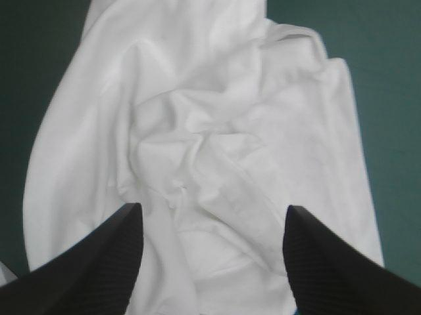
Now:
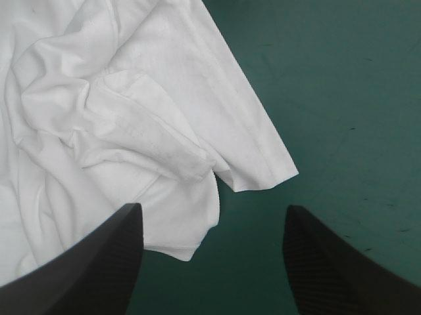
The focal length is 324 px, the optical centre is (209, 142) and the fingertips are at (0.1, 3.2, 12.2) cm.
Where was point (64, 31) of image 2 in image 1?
[192, 71]
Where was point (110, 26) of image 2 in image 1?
[252, 92]
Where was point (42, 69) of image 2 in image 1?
[169, 120]
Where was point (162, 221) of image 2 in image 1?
[232, 300]
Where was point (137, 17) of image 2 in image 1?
[278, 86]
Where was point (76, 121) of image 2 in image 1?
[182, 180]
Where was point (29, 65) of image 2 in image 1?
[156, 111]
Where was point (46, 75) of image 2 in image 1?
[174, 131]
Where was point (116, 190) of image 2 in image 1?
[199, 261]
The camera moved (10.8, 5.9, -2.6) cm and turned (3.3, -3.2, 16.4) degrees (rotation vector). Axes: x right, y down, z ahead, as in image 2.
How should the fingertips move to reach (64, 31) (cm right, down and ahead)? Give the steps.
In image 1: (192, 71)
Lens distortion: small
With the camera's turn undone = (192, 71) rotated by (-3.3, 3.2, -16.4) degrees = (193, 95)
Shift in x = 193 - 64 = 129 px
Pixels from centre = 193 - 209 = -16 px
Depth = (focal length * move right - pixels from centre * move ahead) / shift = (324 * 10.8 - (-16) * (-2.6)) / 129 = (3499.2 - 41.6) / 129 = 3457.6 / 129 = 26.8 cm
Right of the camera ≈ -11.8 cm
Down from the camera ≈ -9.1 cm
From the fingertips = (right, down, depth) - fingertips = (-11.8, -9.1, 26.8) - (0.1, 3.2, 12.2) = (-11.9, -12.3, 14.6) cm
Between the fingers? no
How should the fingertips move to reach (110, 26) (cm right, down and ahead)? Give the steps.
In image 1: (252, 92)
Lens distortion: small
With the camera's turn undone = (252, 92) rotated by (-3.3, 3.2, -16.4) degrees = (257, 98)
Shift in x = 257 - 110 = 147 px
Pixels from centre = 257 - 209 = 48 px
Depth = (focal length * move right - pixels from centre * move ahead) / shift = (324 * 10.8 - 48 * (-2.6)) / 147 = (3499.2 - (-124.8)) / 147 = 3624 / 147 = 24.7 cm
Right of the camera ≈ -7.4 cm
Down from the camera ≈ -8.7 cm
From the fingertips = (right, down, depth) - fingertips = (-7.4, -8.7, 24.7) - (0.1, 3.2, 12.2) = (-7.5, -11.9, 12.5) cm
Between the fingers? no
